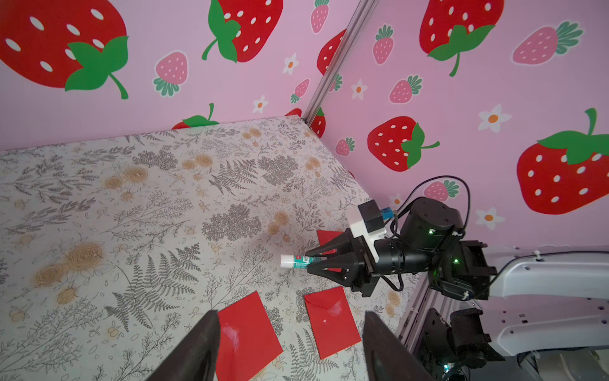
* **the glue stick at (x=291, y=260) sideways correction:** left: 1 centimeter
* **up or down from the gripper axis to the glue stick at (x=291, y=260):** down
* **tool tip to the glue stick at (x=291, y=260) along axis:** 21 centimeters
